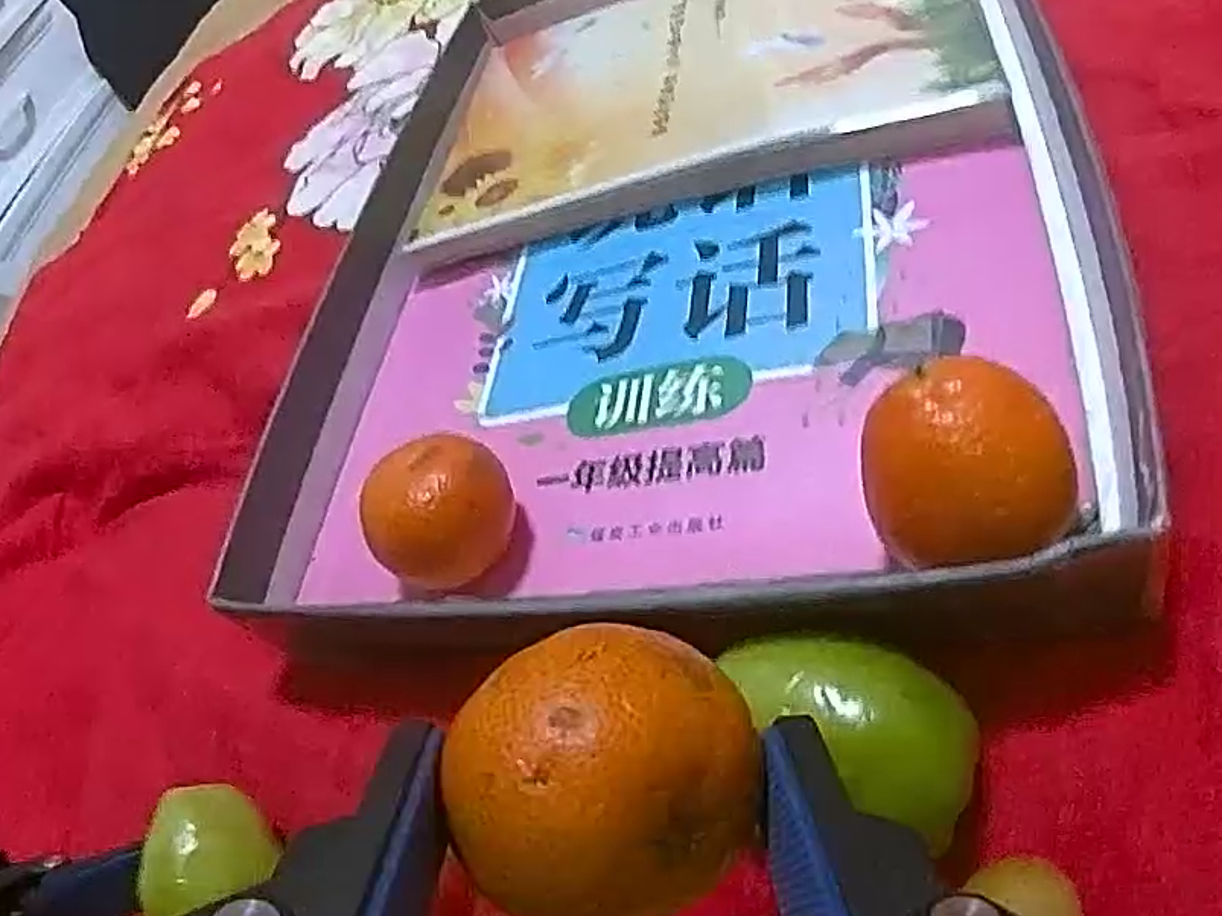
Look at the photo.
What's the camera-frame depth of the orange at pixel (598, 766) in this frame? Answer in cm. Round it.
10 centimeters

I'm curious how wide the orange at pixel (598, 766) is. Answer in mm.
40 millimeters

